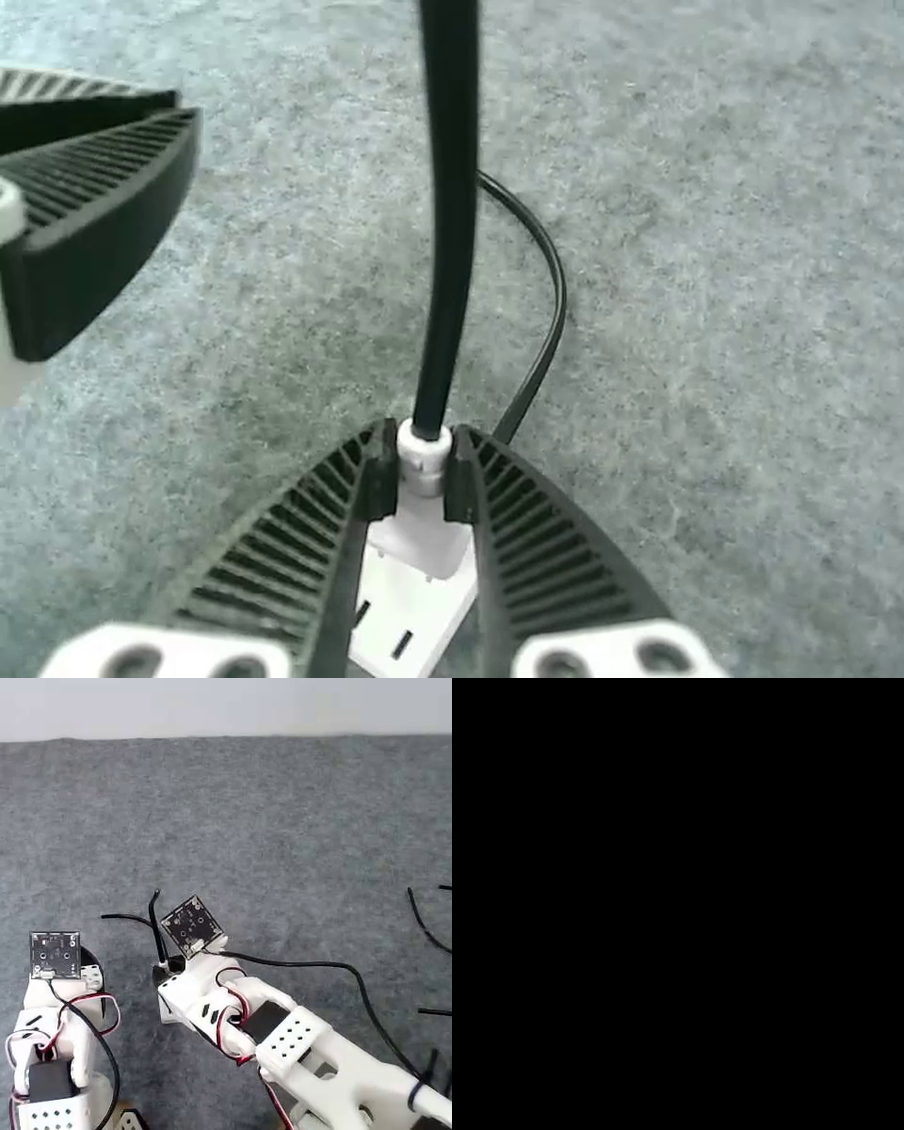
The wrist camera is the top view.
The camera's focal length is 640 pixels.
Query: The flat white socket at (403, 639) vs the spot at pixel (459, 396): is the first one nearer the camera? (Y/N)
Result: Y.
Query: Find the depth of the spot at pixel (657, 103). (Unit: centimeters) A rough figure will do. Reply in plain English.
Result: The distance between the lens and the spot at pixel (657, 103) is 26 cm.
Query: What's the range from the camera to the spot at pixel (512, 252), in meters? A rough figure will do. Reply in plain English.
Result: Relative to the camera, the spot at pixel (512, 252) sits at a depth of 0.23 m.
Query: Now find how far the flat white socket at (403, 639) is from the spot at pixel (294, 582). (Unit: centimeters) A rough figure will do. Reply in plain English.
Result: The distance separating the spot at pixel (294, 582) and the flat white socket at (403, 639) is roughly 10 cm.
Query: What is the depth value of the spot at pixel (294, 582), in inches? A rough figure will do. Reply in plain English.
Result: From the viewpoint of this photo, the spot at pixel (294, 582) is 3 in away.
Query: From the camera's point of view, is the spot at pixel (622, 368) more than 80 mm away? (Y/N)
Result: Y.
